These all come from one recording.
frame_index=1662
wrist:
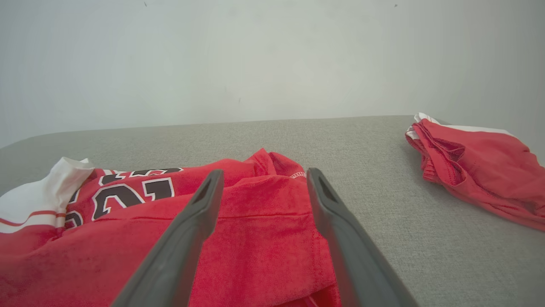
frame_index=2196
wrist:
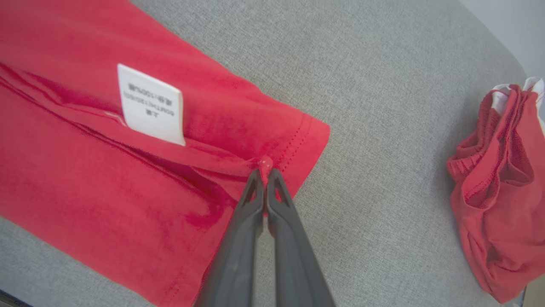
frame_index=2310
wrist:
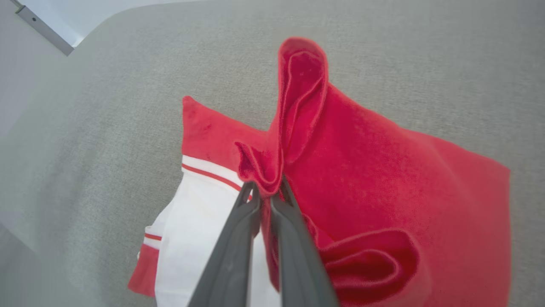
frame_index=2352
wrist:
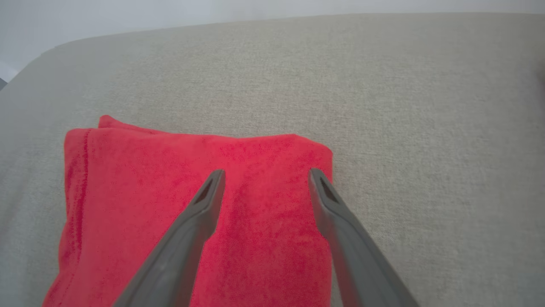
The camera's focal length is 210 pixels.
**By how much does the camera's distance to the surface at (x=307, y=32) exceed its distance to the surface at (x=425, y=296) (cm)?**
My estimate is 15.0 cm.

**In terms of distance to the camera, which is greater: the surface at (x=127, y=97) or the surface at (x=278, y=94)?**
Farther: the surface at (x=127, y=97)

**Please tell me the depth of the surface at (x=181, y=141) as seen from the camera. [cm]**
It's 16.2 cm away.

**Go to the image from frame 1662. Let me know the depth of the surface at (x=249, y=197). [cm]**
It's 17.6 cm away.

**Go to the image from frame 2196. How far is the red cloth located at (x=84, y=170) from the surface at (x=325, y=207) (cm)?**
Estimated: 15.8 cm.

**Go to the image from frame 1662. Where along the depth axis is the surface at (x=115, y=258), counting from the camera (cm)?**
Around 15.5 cm.

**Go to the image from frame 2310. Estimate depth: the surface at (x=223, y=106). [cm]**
Around 22.6 cm.

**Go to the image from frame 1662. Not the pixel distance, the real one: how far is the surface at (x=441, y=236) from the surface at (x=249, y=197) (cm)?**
Looks like 18.6 cm.

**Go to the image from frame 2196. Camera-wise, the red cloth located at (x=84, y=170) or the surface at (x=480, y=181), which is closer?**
The red cloth located at (x=84, y=170) is closest.

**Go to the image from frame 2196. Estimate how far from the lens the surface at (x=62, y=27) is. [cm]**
It's about 11.2 cm away.

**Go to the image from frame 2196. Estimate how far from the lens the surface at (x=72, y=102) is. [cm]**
Roughly 11.7 cm.

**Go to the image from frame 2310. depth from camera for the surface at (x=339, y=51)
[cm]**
I'd say 22.3 cm.

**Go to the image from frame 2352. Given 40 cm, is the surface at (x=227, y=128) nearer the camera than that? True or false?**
True.

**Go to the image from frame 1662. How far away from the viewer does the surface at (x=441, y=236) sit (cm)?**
The depth is 19.2 cm.

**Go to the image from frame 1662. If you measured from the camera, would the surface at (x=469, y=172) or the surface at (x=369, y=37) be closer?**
The surface at (x=469, y=172) is closest.

